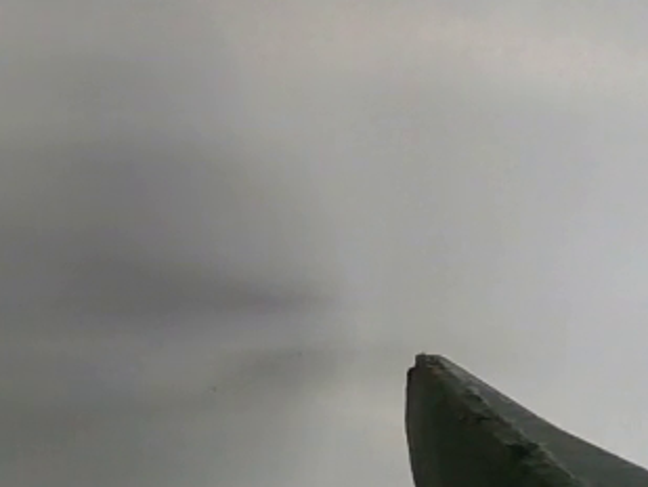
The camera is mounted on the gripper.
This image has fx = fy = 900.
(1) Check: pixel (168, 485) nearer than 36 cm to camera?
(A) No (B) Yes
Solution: B
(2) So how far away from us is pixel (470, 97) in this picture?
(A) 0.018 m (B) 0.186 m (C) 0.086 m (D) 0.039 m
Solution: B
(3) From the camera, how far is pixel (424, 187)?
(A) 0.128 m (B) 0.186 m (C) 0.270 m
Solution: B
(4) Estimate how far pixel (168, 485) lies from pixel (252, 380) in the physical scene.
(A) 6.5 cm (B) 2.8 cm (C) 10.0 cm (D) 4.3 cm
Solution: B
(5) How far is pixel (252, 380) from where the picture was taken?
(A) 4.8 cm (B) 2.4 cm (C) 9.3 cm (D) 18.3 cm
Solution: D
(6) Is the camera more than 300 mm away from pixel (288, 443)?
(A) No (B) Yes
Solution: A
